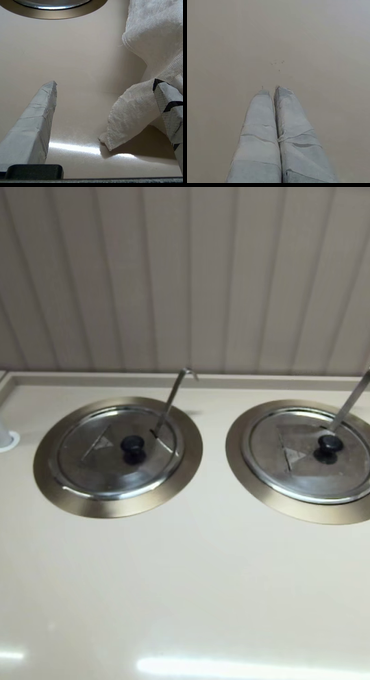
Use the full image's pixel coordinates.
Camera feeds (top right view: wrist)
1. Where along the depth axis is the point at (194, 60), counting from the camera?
31.5 centimeters
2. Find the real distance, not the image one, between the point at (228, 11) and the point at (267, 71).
12.9 centimeters
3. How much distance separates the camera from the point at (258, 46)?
33.7 centimeters
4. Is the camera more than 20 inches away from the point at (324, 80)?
No
